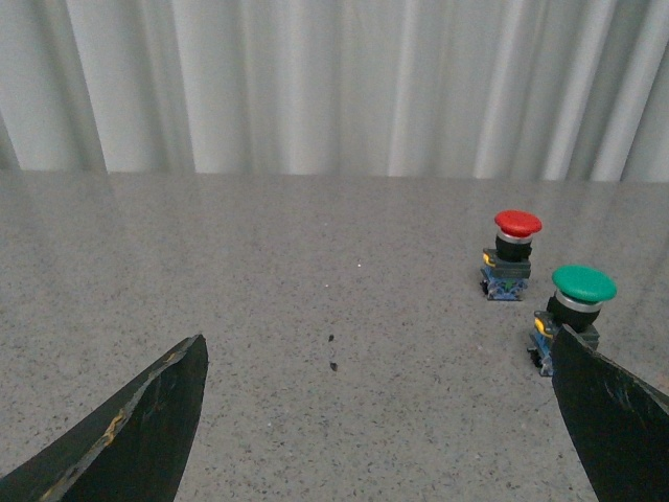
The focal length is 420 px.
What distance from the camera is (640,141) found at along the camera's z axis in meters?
0.649

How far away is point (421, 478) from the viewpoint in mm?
230

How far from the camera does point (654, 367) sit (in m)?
0.307

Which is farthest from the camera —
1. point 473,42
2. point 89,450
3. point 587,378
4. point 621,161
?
point 621,161

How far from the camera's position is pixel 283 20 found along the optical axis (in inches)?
22.87

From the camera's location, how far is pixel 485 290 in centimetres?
39.0

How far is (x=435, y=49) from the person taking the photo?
59.8 cm

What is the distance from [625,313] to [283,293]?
0.305 metres

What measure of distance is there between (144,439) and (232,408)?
21.3cm

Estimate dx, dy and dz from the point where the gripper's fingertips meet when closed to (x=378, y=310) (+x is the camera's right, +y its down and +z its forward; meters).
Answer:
(0.030, 0.025, 0.264)

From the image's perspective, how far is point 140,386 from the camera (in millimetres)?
77

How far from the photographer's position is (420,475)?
23.2 cm

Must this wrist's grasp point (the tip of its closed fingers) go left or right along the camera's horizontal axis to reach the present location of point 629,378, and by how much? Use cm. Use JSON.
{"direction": "right", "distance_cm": 4.9}

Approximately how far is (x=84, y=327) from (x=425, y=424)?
0.923ft

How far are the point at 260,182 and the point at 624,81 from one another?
0.560 metres

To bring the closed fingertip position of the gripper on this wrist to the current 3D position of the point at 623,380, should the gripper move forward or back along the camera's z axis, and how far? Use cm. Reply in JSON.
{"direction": "back", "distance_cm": 2.2}

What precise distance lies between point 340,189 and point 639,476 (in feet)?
1.882

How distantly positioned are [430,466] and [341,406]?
0.216 feet

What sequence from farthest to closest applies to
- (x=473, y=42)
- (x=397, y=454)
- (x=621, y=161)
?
1. (x=621, y=161)
2. (x=473, y=42)
3. (x=397, y=454)

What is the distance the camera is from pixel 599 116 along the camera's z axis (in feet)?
2.105

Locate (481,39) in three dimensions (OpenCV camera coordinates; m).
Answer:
(0.212, -0.314, 0.596)

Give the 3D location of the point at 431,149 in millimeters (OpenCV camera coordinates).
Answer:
(157, -175, 674)

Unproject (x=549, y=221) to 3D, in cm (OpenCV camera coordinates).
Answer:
(27.7, -4.7, 53.5)

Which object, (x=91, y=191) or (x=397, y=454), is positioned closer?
(x=397, y=454)

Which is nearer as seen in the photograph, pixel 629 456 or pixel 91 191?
pixel 629 456

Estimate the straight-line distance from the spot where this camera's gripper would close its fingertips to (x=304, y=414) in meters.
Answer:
0.186

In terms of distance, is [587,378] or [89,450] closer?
[89,450]
